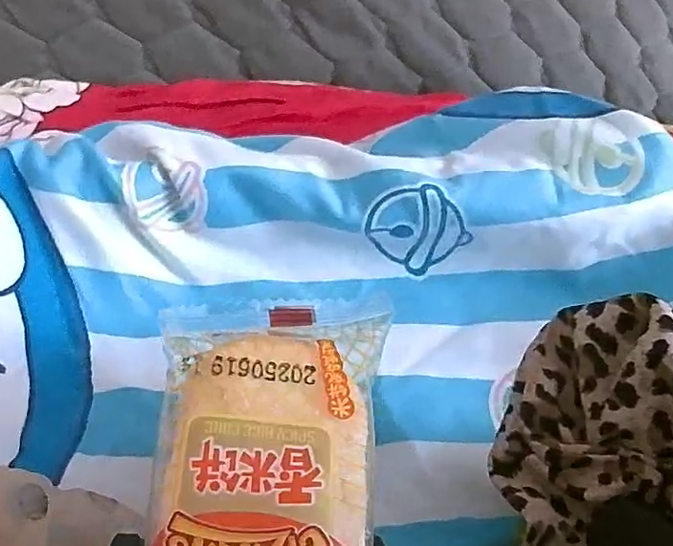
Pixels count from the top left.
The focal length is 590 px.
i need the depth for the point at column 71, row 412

Somewhere near 15.2 centimeters.

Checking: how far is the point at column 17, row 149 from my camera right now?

17.8 centimeters, roughly.

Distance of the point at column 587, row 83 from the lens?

About 45.3 centimeters from the camera.

